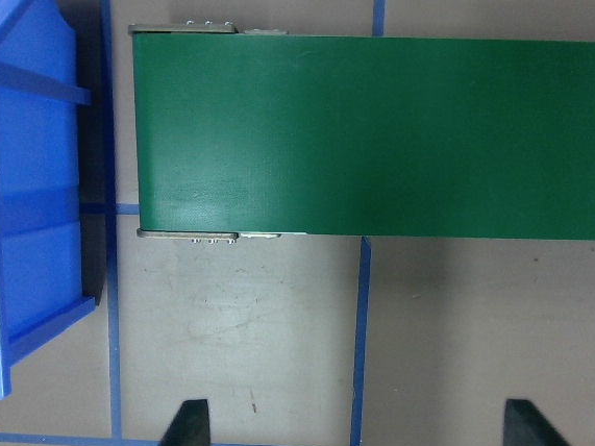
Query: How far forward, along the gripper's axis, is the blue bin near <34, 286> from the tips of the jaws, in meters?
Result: about 0.218 meters
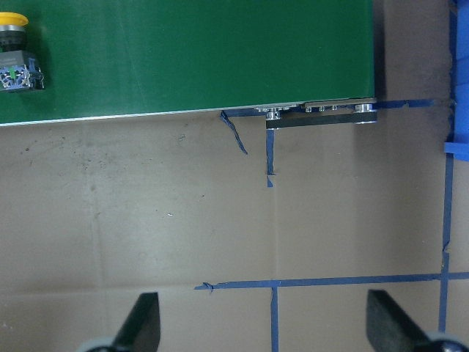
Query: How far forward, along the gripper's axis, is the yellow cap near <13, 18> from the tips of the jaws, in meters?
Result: about 0.222 meters
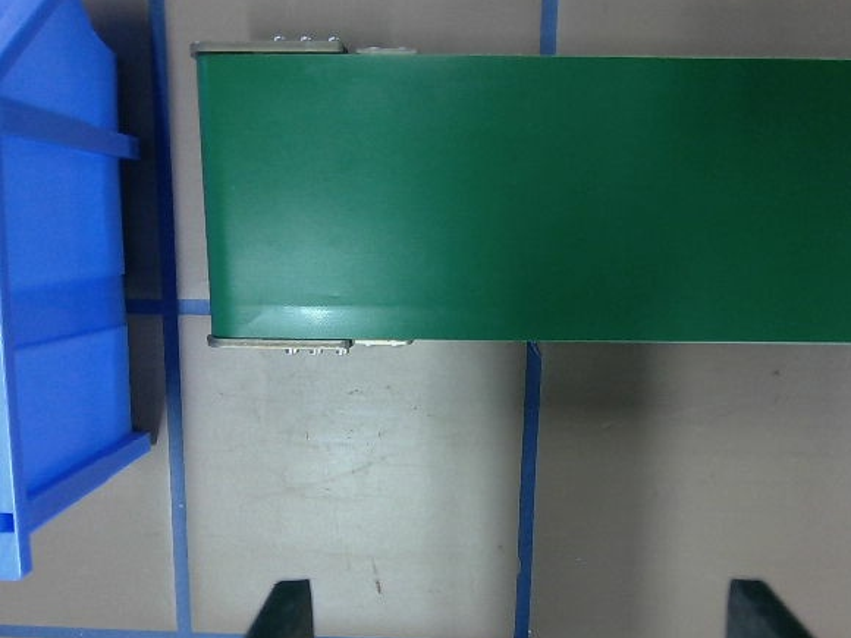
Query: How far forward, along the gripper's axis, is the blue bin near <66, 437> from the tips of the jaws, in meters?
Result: about 0.217 meters
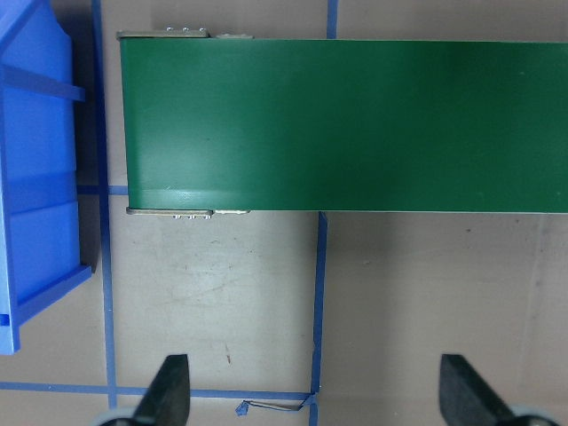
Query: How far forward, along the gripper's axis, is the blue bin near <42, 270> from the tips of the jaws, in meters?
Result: about 0.220 meters
